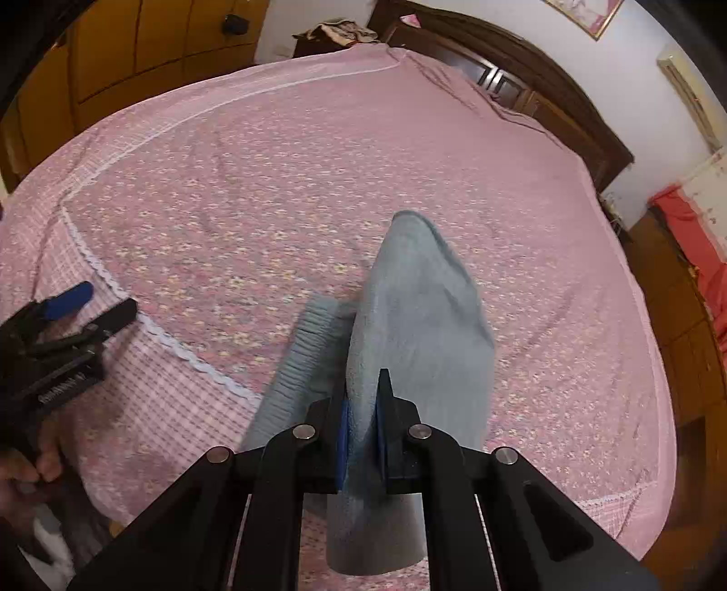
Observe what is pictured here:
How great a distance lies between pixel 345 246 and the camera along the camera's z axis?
0.915 ft

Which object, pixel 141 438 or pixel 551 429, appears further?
pixel 551 429

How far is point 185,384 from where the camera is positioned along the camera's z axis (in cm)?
17.3

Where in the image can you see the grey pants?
(422, 309)

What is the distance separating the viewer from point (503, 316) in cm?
29.1

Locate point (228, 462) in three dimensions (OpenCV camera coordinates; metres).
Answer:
(-0.037, 0.043, 0.063)

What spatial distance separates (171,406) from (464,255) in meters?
0.340

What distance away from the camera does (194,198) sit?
260mm

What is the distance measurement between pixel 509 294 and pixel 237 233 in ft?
1.037

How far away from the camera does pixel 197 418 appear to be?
165mm

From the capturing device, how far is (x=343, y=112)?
48.6 cm

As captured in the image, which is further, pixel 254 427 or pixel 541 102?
pixel 541 102

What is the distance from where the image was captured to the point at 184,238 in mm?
231

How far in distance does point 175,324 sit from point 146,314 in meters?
0.032

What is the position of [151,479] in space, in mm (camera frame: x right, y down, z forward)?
(-152, 124, 129)

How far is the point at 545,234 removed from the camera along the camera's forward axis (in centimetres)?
46.3

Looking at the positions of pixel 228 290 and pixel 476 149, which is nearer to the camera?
pixel 228 290

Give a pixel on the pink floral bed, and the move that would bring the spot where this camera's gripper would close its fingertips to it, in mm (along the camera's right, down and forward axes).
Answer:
[317,159], offset (-65, -244, 226)

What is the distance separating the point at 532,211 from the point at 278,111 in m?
0.558
